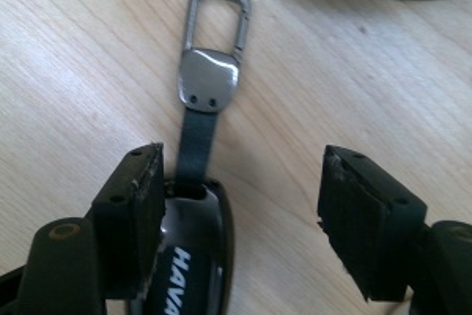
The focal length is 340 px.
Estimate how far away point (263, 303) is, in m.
0.15
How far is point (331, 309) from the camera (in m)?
0.15
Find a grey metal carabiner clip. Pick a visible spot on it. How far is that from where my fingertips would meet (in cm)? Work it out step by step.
Where the fingertips would meet: pixel (242, 178), depth: about 11.2 cm
Grey metal carabiner clip: pixel (210, 66), depth: about 11.6 cm
Ahead = object depth - fingertip depth = 11.6 - 11.2 = 0.4 cm
Right of the fingertips: about -1.0 cm
Down from the fingertips: about -3.8 cm
Straight-line distance = sqrt(ahead^2 + right^2 + down^2) = sqrt(0.4^2 + (-1.0)^2 + (-3.8)^2) = 3.9 cm
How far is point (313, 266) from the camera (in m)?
0.14
